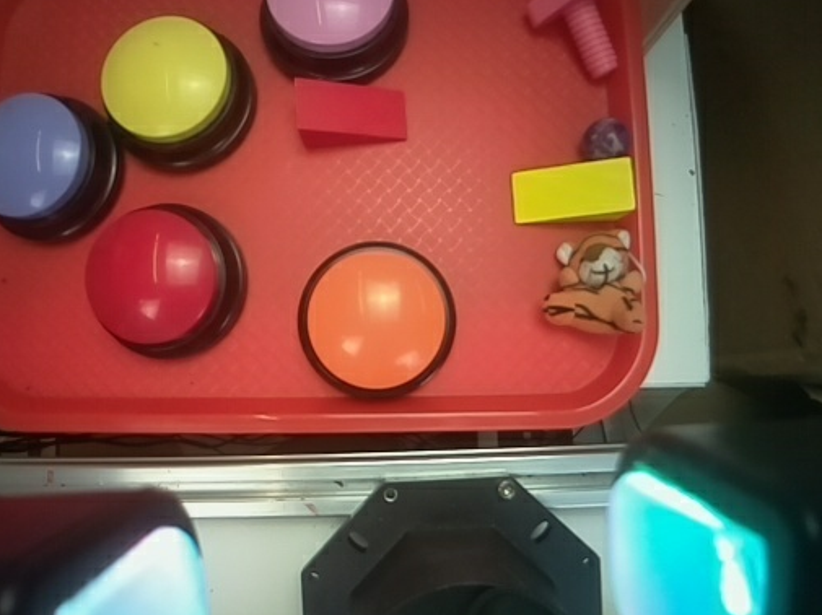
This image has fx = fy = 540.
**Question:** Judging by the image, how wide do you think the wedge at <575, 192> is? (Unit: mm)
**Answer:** 32 millimetres

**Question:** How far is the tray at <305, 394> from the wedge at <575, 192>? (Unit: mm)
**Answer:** 189 millimetres

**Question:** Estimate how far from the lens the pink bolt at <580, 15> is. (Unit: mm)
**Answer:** 302 millimetres

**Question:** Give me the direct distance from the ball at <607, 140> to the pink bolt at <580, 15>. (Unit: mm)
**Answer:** 79 millimetres

